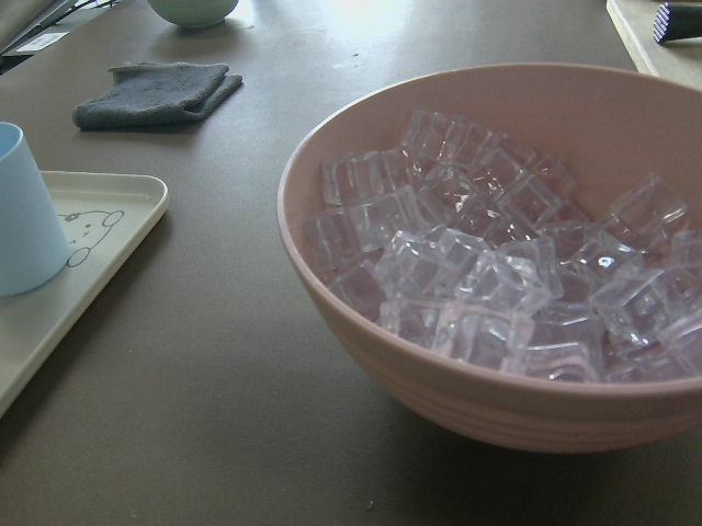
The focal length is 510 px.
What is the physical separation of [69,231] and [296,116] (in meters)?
0.212

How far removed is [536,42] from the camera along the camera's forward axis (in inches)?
20.99

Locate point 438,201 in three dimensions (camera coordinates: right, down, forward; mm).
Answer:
(42, -32, 247)

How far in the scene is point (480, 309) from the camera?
161 millimetres

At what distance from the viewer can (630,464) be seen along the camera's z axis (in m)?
0.204

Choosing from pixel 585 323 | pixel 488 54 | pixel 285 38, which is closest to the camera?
pixel 585 323

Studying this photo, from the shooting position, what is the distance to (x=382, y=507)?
201mm

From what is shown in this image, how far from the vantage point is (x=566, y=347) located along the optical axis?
5.88 inches

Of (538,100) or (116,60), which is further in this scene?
(116,60)

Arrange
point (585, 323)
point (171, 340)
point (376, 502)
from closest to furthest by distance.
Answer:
point (585, 323) → point (376, 502) → point (171, 340)

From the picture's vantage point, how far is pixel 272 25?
658 mm

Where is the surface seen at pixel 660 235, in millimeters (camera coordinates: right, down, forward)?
(139, -14, 229)

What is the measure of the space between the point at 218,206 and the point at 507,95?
0.209 meters

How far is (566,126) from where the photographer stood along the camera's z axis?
26.4 centimetres

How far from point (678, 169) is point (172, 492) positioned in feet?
0.877

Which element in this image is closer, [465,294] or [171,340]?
[465,294]

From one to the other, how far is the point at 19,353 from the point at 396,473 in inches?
8.42

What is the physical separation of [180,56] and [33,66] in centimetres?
19.7

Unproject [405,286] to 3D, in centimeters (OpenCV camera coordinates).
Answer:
(2.0, 0.8, 18.9)

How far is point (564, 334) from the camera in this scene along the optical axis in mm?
169

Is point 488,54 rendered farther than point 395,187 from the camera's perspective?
Yes

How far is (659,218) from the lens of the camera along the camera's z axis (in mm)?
233

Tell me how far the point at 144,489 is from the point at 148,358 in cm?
7.3
